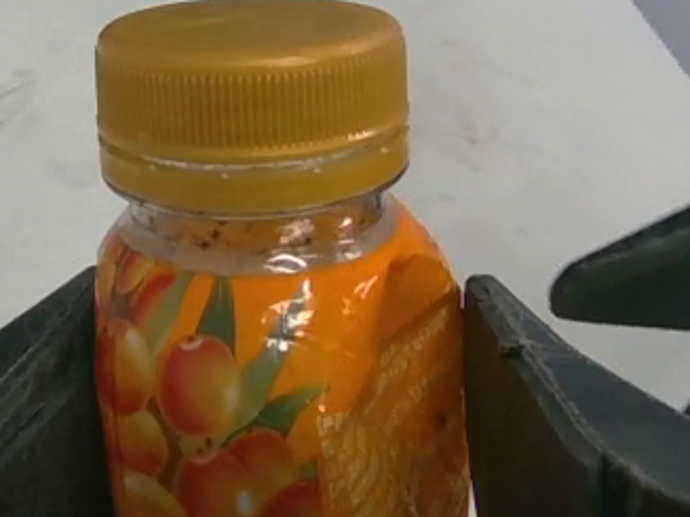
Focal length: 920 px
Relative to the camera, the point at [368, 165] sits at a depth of 11 centimetres.
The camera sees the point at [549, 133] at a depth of 63 centimetres.
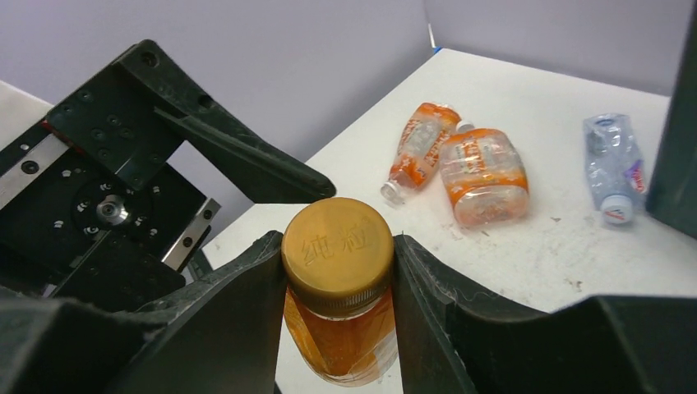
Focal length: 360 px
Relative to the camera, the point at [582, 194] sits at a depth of 48 centimetres.
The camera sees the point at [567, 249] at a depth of 45 centimetres.
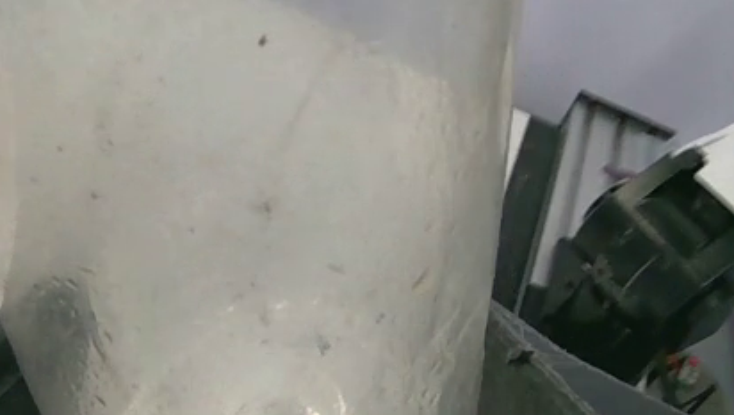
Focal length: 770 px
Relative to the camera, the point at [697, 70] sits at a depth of 70 centimetres.
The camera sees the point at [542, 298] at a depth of 53 centimetres.
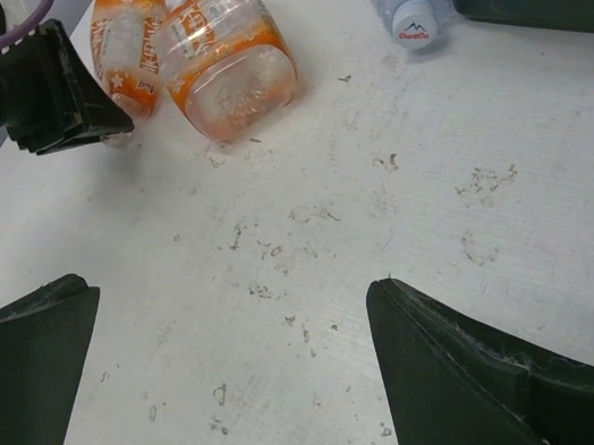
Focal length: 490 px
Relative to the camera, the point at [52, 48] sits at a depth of 39 centimetres.
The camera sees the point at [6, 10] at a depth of 37 centimetres.
